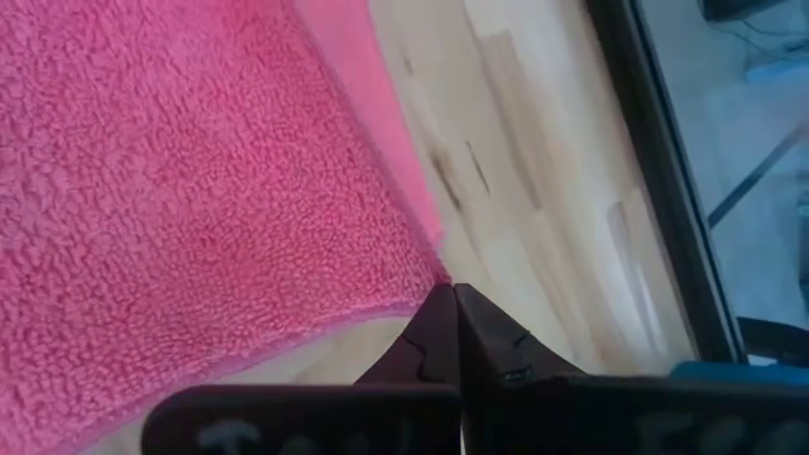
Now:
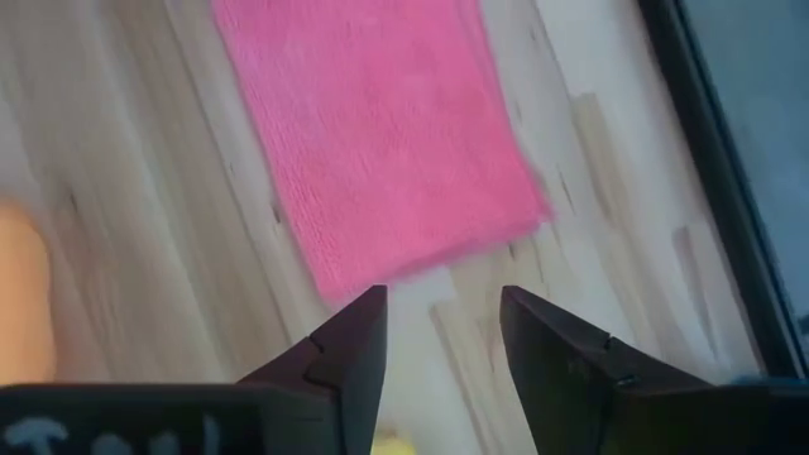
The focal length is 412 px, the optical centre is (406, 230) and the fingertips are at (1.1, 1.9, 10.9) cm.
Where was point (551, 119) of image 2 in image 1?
[454, 71]
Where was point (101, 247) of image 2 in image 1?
out of view
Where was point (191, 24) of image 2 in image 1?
out of view
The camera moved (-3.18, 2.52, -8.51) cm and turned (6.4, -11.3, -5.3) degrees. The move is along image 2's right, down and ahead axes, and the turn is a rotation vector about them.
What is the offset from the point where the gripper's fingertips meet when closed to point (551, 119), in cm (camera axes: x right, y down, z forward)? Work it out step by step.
Match in image 1: (454, 71)
Lens distortion: small
With the camera's turn undone = (454, 71) rotated by (-6.4, 11.3, 5.3) degrees = (549, 125)
Disparity in y = 125 − 119 = 6 px, too small to triangulate
Estimated depth ≈ 27.8 cm
Right of the camera = (x − centre x) × depth ÷ focal length = (551 − 406) × 27.8 ÷ 412 = 9.8 cm
Down from the camera = (y − centre y) × depth ÷ focal length = (119 − 230) × 27.8 ÷ 412 = -7.5 cm
From the fingertips = (right, down, depth) − fingertips = (9.8, -7.5, 27.8) − (1.1, 1.9, 10.9) = (8.7, -9.4, 16.9) cm
Between the fingers? no
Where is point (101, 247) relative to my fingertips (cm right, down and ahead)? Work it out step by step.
Match in image 1: out of view, so can't triangulate
Estimated depth ≈ 19.0 cm
Right of the camera = (x − centre x) × depth ÷ focal length = (101 − 406) × 19.0 ÷ 412 = -14.1 cm
Down from the camera = (y − centre y) × depth ÷ focal length = (247 − 230) × 19.0 ÷ 412 = 0.8 cm
From the fingertips = (right, down, depth) − fingertips = (-14.1, 0.8, 19.0) − (1.1, 1.9, 10.9) = (-15.2, -1.1, 8.1) cm
Between the fingers? no
